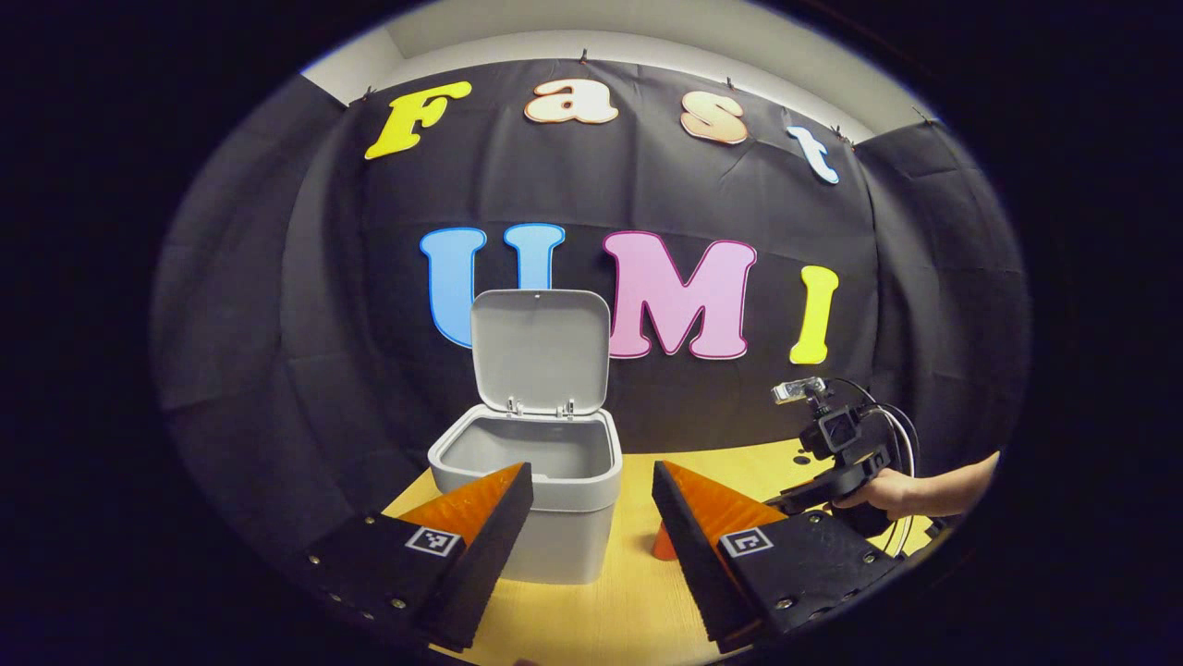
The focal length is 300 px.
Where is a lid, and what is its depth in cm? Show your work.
Pixel: (540, 326)
Edges: (472, 352), (608, 352)
Size in the image = 608 - 472 = 136 px
Actual size ≈ 19.5 cm
Depth = focal length × actual size / size in the image = 300 × 19.5 / 136 = 43.0 cm
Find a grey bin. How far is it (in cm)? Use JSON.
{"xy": [540, 422], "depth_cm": 42.6}
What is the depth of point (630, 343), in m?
0.663
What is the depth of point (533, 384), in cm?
42.1
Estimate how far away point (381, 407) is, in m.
0.693
